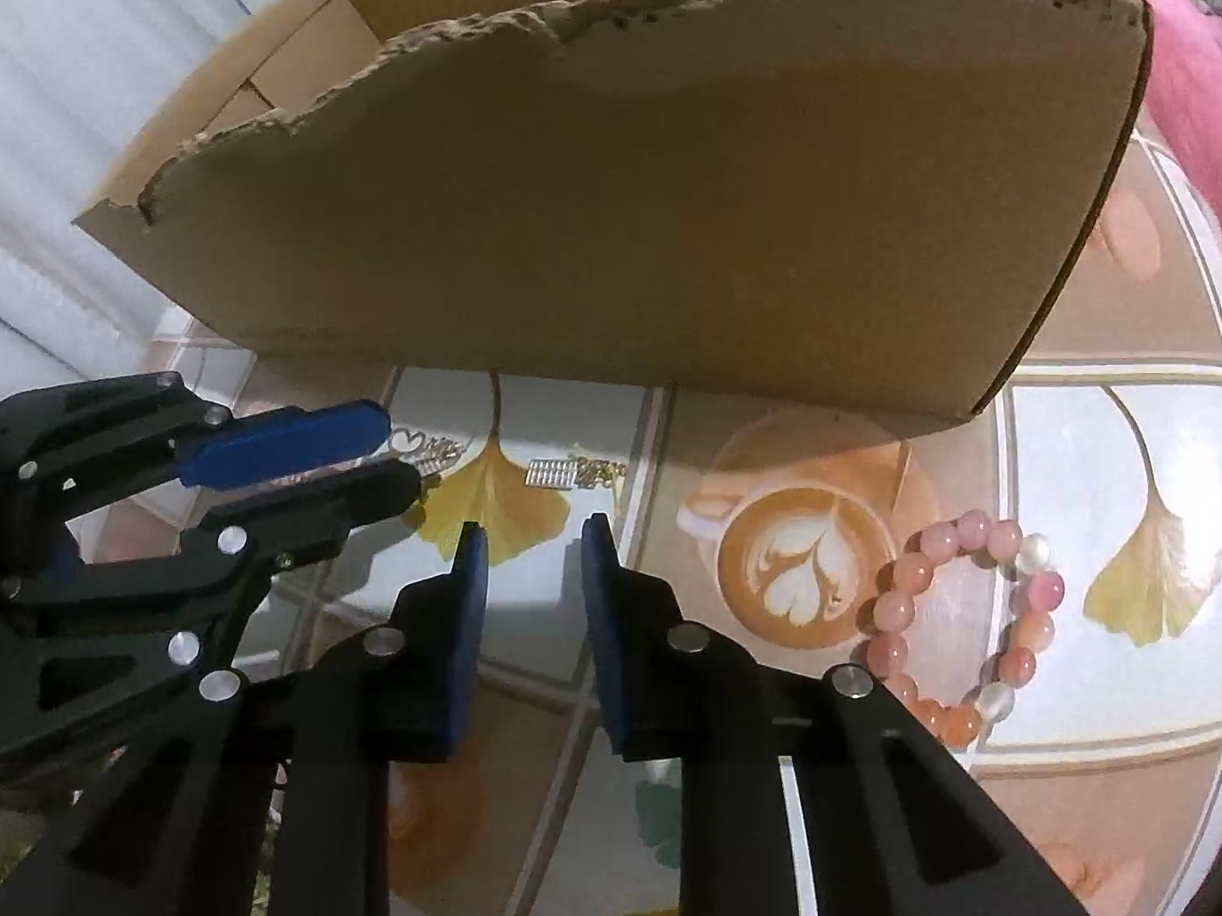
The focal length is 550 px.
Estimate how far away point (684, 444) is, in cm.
14.0
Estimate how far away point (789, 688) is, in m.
0.066
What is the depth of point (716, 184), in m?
0.074
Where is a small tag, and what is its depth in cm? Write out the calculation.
Pixel: (566, 473)
Edges: (525, 476), (625, 471)
Span in pixels = √((625 - 525)² + (476 - 471)²) = 100 px
True span ≈ 2.9 cm
Depth = focal length × true span / span in pixels = 550 × 2.9 / 100 = 15.9 cm
